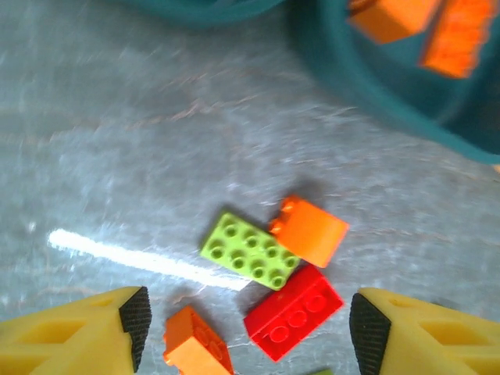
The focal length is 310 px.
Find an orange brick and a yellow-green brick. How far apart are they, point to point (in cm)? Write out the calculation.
Orange brick: at (311, 233), depth ~ 18.9 cm
Yellow-green brick: at (237, 245), depth ~ 19.6 cm
Gap across the image ~ 4.7 cm
Depth gap = 19.6 - 18.9 = 0.7 cm
Total distance = sqrt(gap across the image**2 + depth gap**2) = sqrt(4.7**2 + 0.7**2) = 4.8 cm
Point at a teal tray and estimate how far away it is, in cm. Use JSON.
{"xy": [362, 81], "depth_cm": 13.0}
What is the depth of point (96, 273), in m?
0.19
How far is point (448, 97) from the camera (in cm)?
21.5
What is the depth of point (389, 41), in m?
0.19
